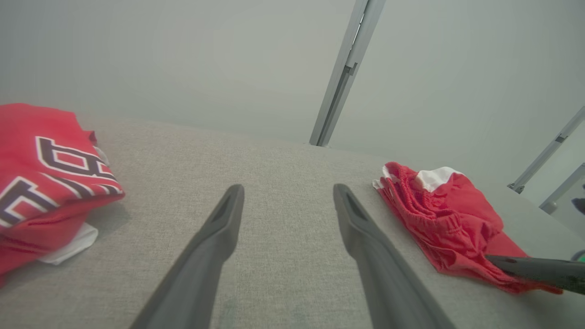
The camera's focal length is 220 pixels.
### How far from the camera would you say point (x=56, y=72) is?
Around 491 mm.

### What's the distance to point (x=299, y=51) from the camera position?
I'd say 568 mm.

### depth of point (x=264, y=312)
Depth: 153 mm.

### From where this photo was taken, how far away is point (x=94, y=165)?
It's roughly 162 mm from the lens.

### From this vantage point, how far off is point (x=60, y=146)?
154 mm, roughly.

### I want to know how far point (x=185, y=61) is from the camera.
535 mm from the camera.

